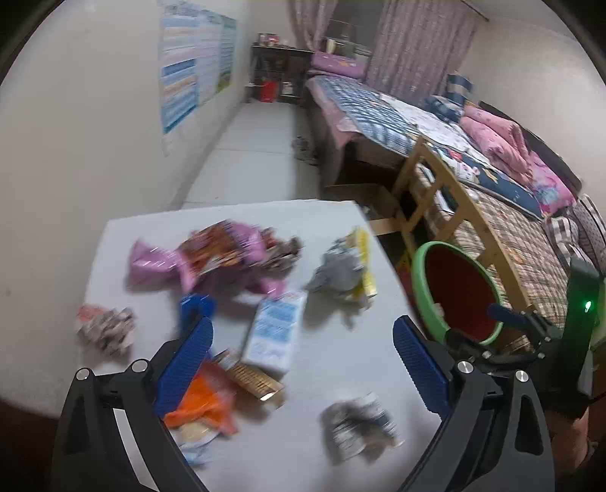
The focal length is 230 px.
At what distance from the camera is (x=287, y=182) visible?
1282 mm

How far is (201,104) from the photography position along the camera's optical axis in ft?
3.32

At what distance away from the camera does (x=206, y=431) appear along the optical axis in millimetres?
182

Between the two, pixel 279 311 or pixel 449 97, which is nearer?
pixel 279 311

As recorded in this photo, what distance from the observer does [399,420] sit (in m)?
0.24

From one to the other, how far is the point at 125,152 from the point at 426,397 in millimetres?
820

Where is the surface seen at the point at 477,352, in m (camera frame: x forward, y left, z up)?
(0.131, -0.134, -0.075)

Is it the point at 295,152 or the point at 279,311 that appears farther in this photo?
the point at 295,152

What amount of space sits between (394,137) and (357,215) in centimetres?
57.5

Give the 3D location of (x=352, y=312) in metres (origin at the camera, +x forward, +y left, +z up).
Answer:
(0.338, -0.074, -0.085)

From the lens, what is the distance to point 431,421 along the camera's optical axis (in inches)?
9.35

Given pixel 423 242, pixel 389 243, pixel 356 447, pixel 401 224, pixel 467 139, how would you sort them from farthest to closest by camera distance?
pixel 467 139
pixel 389 243
pixel 401 224
pixel 423 242
pixel 356 447

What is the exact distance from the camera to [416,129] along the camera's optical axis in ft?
3.49

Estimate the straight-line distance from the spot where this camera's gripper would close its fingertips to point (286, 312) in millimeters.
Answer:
155

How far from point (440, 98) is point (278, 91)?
1.88 meters

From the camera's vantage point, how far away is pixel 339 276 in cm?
29.0

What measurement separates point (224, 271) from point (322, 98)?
1.54 metres

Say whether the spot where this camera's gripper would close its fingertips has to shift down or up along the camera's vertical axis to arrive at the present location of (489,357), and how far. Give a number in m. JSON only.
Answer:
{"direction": "down", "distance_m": 0.040}

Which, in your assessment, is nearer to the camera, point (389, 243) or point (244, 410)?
point (244, 410)

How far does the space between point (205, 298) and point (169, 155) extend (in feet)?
2.88

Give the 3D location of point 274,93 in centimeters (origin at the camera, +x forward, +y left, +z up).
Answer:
(226.6, 34.3, 192.7)

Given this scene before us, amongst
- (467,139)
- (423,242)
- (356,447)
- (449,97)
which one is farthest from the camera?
(449,97)

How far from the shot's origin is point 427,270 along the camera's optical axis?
48.0 centimetres

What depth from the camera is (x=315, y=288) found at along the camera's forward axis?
34.9 centimetres

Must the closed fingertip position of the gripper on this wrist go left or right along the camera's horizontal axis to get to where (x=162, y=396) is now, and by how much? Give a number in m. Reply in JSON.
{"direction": "left", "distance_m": 0.048}

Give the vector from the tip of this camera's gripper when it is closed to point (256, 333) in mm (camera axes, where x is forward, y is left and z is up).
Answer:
(125, 54, -56)

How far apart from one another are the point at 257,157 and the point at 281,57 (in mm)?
1801
